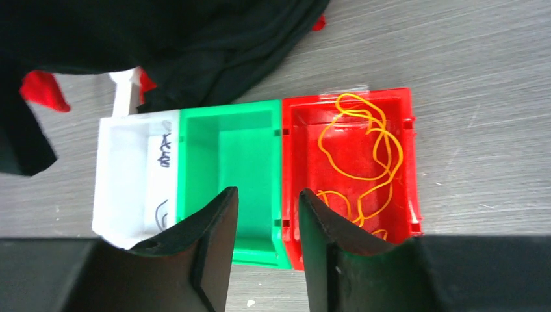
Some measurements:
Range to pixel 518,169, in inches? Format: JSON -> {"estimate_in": 11.1}
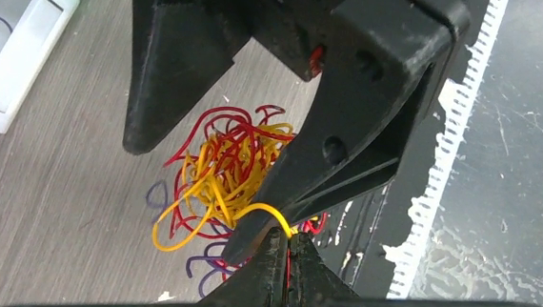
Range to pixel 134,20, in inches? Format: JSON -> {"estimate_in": 6.3}
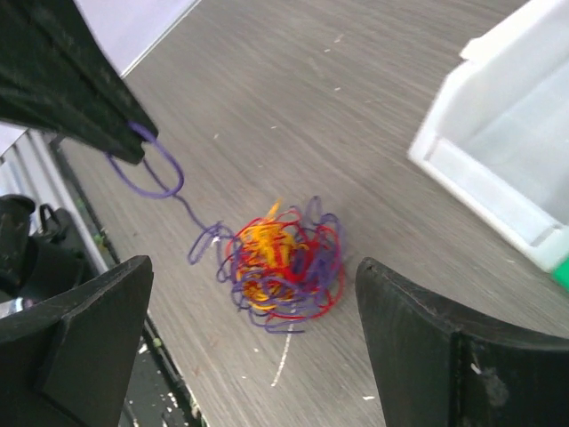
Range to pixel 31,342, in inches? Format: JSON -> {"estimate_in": 2.7}
